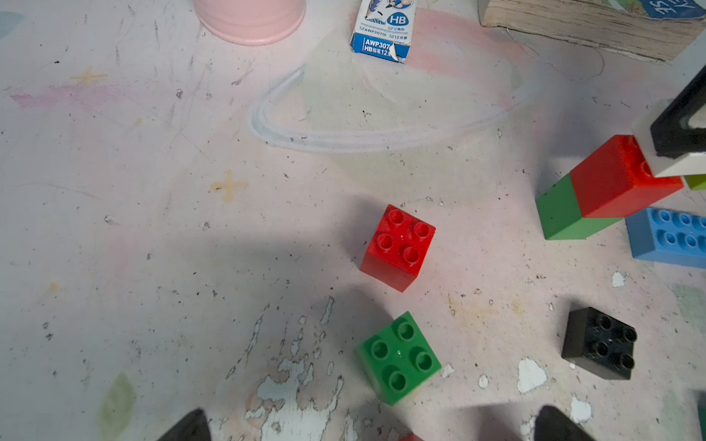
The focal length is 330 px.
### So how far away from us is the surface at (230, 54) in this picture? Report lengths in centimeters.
Roughly 28.1 centimeters.

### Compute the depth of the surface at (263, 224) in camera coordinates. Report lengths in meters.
Roughly 0.231 meters.

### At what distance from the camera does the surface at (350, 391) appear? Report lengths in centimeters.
Roughly 19.6 centimeters.

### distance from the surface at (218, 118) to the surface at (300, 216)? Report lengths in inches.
Roughly 3.9 inches.

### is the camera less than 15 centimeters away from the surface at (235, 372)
No.

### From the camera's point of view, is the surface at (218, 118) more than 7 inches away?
Yes.

